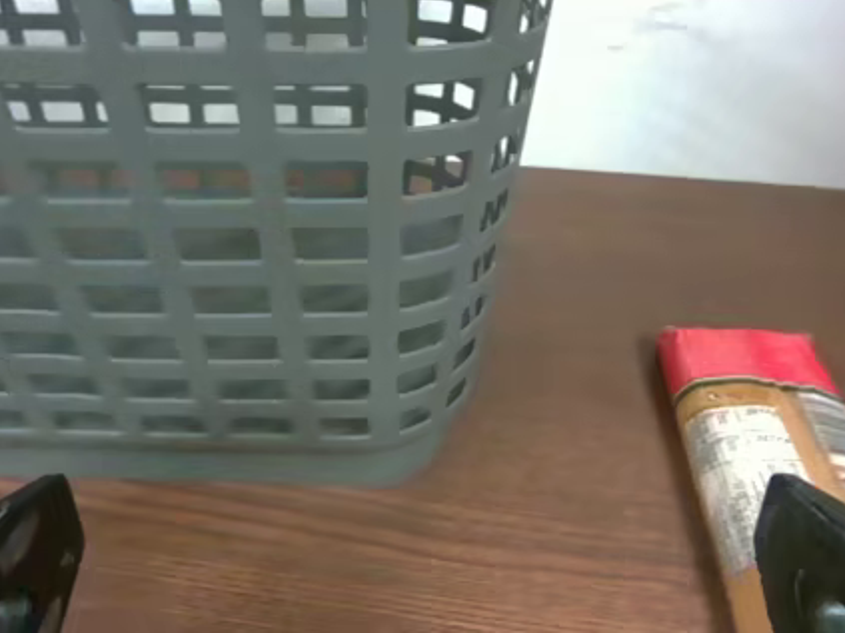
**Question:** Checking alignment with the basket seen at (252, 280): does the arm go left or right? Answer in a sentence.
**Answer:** From the hand's current position, the basket seen at (252, 280) is to the left.

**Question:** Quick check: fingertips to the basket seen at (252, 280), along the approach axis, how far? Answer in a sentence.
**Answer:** The basket seen at (252, 280) lies ahead of the gripper tips, along the gripper axis, by 11.8 centimeters.

